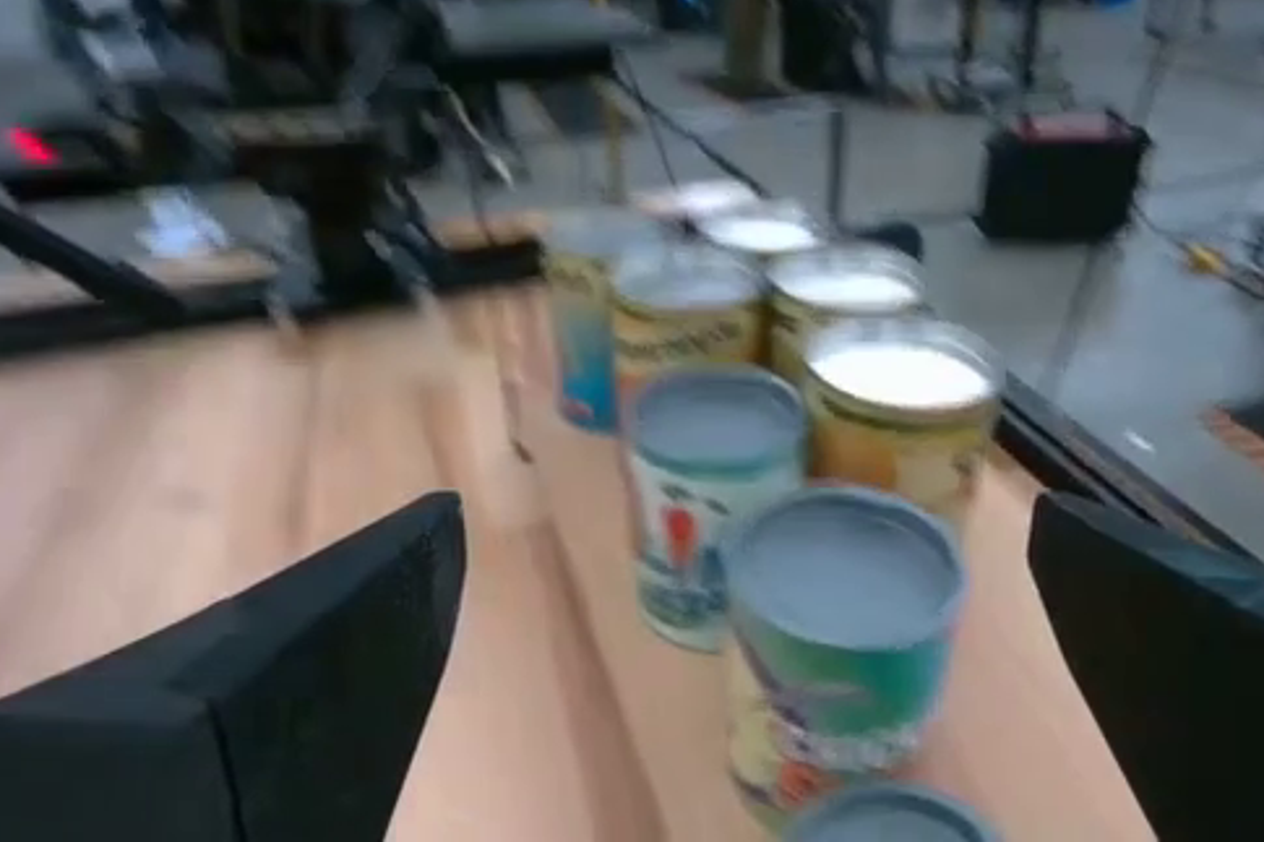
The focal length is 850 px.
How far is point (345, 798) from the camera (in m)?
0.075
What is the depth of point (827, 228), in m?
0.408
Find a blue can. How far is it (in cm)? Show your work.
Pixel: (592, 233)
Edge pixels: (560, 404), (610, 209)
Apparent size = sqrt((610 - 560)^2 + (404 - 209)^2) = 201 px
True size: about 10.1 cm
Depth = focal length * true size / apparent size = 850 * 10.1 / 201 = 42.7 cm
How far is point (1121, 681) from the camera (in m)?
0.089
